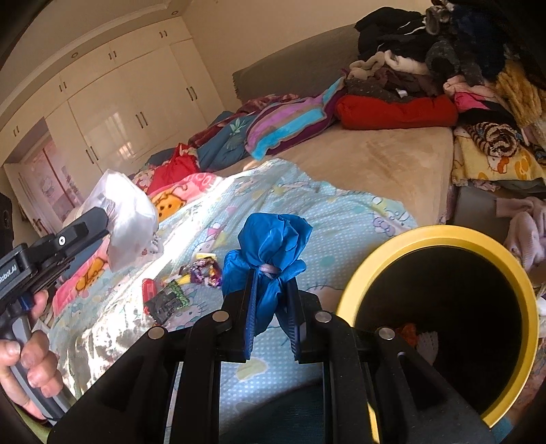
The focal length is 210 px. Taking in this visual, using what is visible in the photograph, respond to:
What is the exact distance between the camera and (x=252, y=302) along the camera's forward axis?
9.1 cm

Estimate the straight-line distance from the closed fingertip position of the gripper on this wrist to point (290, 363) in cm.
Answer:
14.9

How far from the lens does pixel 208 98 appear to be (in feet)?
8.376

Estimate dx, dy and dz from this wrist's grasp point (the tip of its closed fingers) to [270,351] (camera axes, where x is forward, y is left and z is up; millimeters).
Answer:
(88, 2, -114)

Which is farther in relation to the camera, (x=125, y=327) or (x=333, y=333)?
(x=125, y=327)

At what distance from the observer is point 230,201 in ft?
1.822

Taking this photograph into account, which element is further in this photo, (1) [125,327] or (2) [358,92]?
(2) [358,92]

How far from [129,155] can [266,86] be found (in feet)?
6.089

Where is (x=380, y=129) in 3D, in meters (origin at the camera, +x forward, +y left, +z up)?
(0.643, -0.405, 0.351)

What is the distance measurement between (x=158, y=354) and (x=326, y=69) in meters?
1.672

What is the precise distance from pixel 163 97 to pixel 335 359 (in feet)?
10.087

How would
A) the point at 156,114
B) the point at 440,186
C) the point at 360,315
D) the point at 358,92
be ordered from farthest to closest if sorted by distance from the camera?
the point at 156,114, the point at 358,92, the point at 440,186, the point at 360,315

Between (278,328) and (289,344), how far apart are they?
25 millimetres

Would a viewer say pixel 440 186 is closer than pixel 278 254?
No

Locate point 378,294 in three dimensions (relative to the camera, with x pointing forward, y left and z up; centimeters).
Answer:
(21.3, -12.6, -8.1)

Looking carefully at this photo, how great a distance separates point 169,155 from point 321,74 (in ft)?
4.353

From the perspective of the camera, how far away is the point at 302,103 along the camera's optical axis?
0.807 metres

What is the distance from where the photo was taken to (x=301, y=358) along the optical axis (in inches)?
2.51

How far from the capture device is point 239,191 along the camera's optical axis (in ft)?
1.911

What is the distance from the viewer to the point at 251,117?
0.974 metres

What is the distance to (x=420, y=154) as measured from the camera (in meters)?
0.434

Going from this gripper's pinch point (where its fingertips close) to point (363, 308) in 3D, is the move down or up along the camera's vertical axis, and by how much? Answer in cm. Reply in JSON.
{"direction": "down", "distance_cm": 5.5}

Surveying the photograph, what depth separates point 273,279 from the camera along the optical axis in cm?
10.9

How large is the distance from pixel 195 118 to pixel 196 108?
0.495 ft

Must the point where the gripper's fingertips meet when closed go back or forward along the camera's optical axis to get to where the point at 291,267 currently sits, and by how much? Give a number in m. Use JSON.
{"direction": "back", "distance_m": 0.018}

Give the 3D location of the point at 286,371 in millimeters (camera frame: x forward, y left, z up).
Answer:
(201, -18, -172)

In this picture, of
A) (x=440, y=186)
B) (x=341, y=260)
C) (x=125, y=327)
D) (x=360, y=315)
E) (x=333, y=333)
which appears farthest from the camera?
(x=440, y=186)
